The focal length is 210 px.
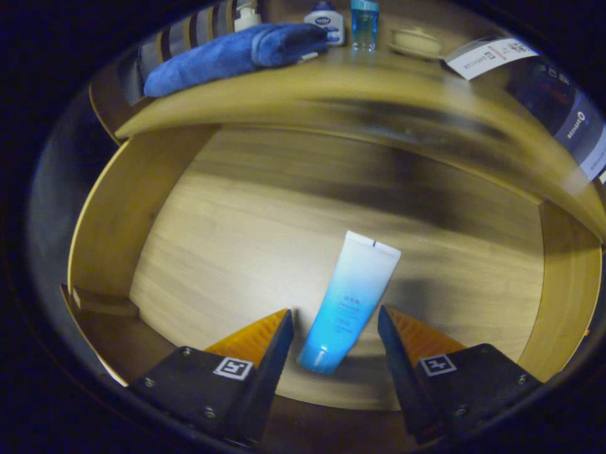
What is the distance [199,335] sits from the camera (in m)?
0.167

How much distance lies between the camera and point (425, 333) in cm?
8.9

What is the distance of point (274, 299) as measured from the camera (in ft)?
0.548

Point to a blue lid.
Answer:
(323, 6)

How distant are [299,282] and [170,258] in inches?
5.93

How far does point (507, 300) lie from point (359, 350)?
0.560ft

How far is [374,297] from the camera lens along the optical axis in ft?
0.420

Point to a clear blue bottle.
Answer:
(364, 24)

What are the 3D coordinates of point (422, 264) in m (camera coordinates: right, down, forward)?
(0.102, 0.037, 0.154)

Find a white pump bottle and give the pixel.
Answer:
(247, 16)

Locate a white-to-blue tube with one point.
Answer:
(348, 301)

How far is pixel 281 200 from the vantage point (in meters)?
0.198

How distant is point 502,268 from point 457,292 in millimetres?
68

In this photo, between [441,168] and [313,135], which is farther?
[313,135]

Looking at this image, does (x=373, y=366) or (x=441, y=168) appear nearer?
(x=373, y=366)

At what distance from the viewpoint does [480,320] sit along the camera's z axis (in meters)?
0.124

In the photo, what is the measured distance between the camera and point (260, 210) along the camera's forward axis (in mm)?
198

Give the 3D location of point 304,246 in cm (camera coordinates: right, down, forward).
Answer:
(0.1, 1.9, 17.8)

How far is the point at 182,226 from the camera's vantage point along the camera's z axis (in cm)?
20.5

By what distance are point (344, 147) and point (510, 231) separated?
0.223 metres

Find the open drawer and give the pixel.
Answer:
(117, 208)

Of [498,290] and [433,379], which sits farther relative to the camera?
[498,290]

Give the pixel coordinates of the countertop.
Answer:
[319, 82]
